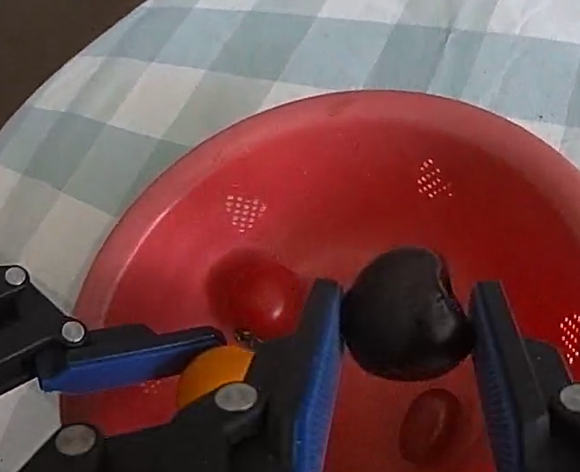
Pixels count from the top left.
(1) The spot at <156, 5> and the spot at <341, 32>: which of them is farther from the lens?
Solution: The spot at <156, 5>.
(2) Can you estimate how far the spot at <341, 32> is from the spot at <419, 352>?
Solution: Approximately 23.9 centimetres.
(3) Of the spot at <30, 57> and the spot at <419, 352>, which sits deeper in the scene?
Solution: The spot at <30, 57>.
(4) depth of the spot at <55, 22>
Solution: Approximately 161.3 centimetres.
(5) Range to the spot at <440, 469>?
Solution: Approximately 17.2 centimetres.
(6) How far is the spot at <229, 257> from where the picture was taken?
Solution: Approximately 22.9 centimetres.
